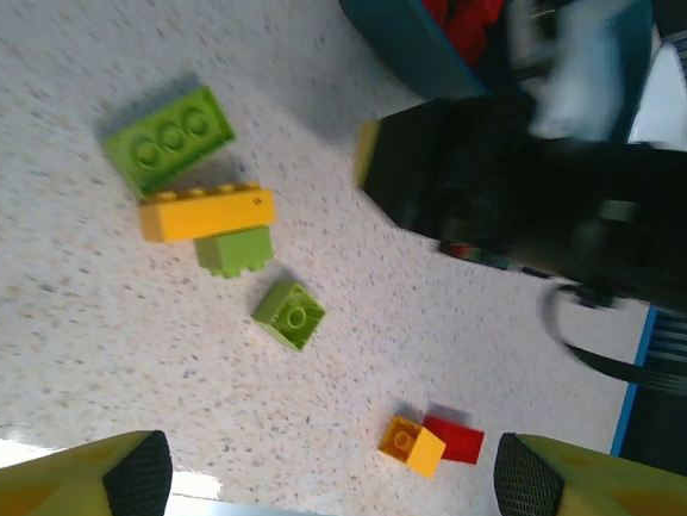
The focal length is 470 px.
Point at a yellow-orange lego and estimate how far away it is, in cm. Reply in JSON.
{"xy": [198, 213], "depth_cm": 22.9}
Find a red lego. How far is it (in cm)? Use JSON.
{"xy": [462, 440], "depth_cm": 40.9}
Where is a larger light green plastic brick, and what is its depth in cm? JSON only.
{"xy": [152, 151], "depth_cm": 23.3}
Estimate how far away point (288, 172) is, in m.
0.295
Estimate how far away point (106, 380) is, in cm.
24.0
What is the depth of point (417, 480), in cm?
41.1
